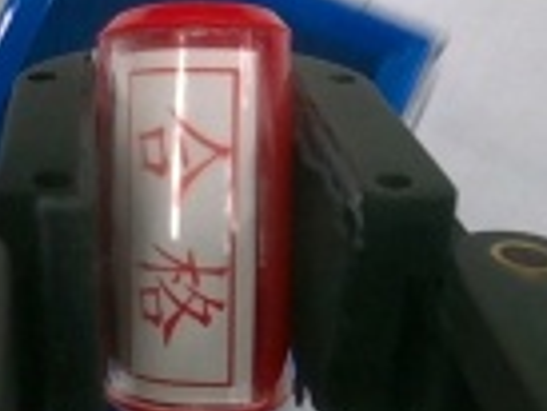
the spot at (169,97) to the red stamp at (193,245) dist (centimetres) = 1.7
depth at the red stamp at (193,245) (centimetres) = 9.6
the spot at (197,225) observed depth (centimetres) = 9.6
